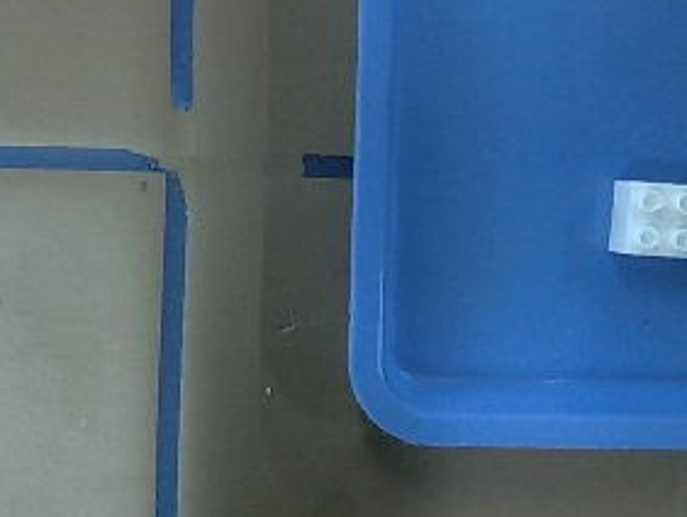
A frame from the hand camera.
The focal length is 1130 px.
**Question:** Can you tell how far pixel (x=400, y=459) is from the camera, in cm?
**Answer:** About 53 cm

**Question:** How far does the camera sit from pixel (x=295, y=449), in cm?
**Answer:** About 52 cm

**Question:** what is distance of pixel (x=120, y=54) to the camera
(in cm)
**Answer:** About 49 cm

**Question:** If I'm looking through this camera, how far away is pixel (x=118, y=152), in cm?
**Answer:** About 50 cm

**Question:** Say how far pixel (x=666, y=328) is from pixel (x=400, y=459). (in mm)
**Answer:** About 136 mm

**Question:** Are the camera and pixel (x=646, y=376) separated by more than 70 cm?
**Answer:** No

